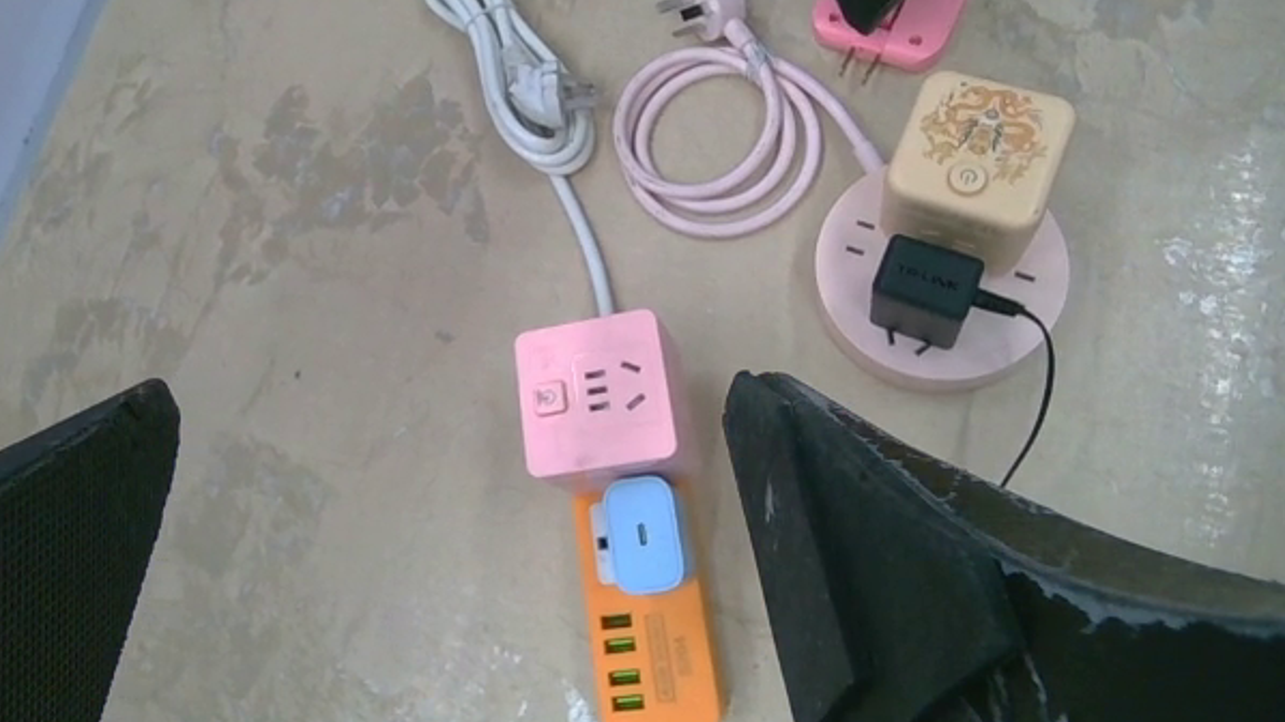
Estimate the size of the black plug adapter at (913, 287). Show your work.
Real size: about 3.4 cm
Opposite edges: (877, 275), (970, 307)
Size in pixels = sqrt((970 - 877)^2 + (307 - 275)^2) = 98 px
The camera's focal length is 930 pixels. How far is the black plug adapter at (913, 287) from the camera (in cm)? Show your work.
Depth = focal length * real size / size in pixels = 930 * 3.4 / 98 = 32.3 cm
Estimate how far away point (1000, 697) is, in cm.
7.3
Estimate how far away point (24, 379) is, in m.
0.562
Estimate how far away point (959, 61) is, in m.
0.447
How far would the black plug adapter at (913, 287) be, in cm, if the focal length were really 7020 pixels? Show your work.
Depth = focal length * real size / size in pixels = 7020 * 3.4 / 98 = 243.6 cm
